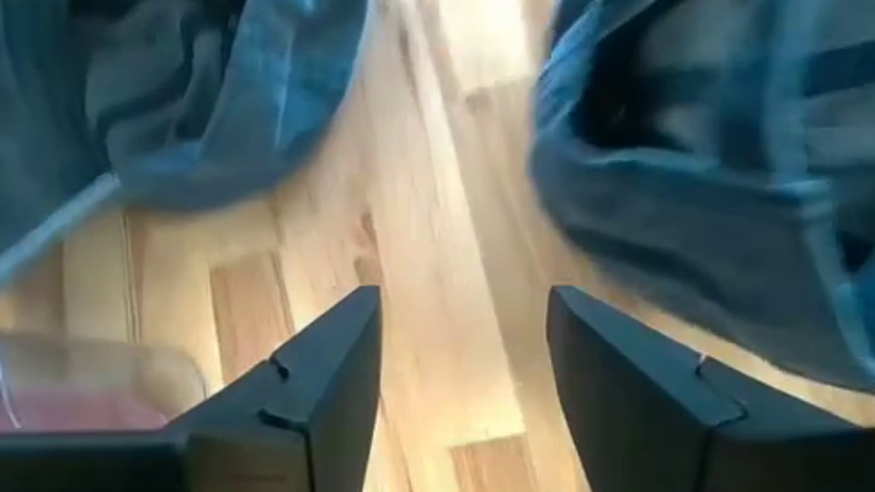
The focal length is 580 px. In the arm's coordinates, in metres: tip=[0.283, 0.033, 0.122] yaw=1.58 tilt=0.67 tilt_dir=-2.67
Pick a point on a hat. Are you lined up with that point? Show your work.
Hat: pixel (130, 71)
Spot straight below the gripper: (555, 328)
Offset right in the picture ≈ -0.212 m
Offset up in the picture ≈ 0.135 m
Picture right, in the arm's axes = (cos(yaw), sin(yaw)) = (cos(1.58), sin(1.58)) = (-0.009, 1.000)
Picture up, in the arm's axes = (-sin(yaw), cos(yaw)) = (-1.000, -0.009)
Move = offset right × picture right + offset up × picture up = -0.212 × (-0.009, 1.000) + 0.135 × (-1.000, -0.009) = (-0.133, -0.213) m
New position = tip + move = (0.283, 0.033) + (-0.133, -0.213) = (0.150, -0.180) m
Distance to move = √((-0.133)² + (-0.213)²) = 0.251 m
Lined up (within 0.02 m)? 0.251 ≥ 0.02, so no
